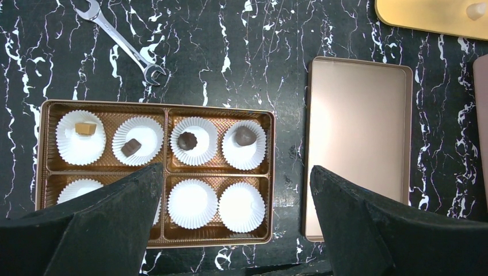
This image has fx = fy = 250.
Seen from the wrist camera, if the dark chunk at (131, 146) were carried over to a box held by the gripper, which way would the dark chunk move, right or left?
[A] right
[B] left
[A] right
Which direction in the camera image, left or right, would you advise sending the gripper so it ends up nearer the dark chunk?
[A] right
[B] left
[B] left
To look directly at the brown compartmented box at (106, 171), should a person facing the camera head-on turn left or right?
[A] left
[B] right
[B] right
